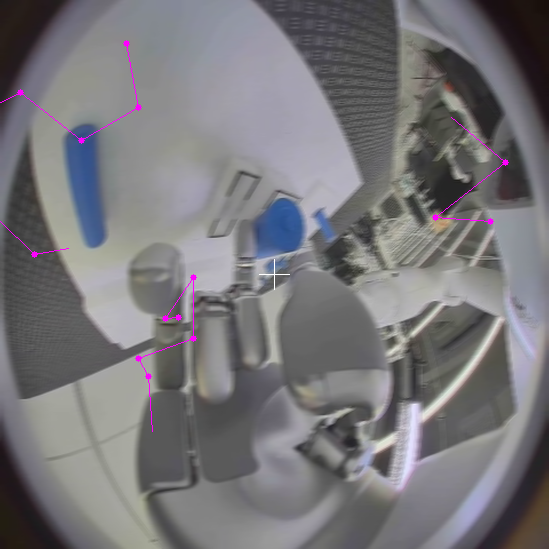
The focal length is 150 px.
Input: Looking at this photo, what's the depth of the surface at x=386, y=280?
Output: Estimated at 0.288 m.
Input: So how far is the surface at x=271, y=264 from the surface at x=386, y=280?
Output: The distance is about 0.260 m.
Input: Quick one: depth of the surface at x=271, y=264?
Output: 0.298 m or so.
